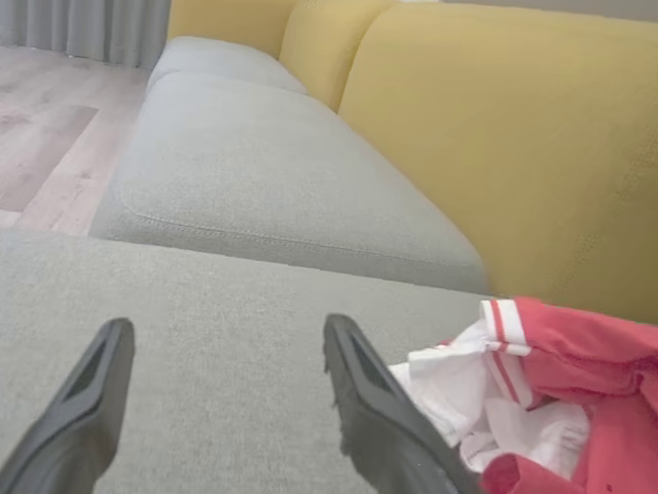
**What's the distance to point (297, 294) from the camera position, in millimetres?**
About 412 mm.

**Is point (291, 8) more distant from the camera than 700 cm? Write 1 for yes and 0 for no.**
0

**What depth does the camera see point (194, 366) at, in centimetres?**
The depth is 28.8 cm.

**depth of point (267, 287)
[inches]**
That's 16.2 in.

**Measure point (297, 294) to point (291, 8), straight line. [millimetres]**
They're about 2570 mm apart.

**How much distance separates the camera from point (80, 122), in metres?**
Around 1.912 m.

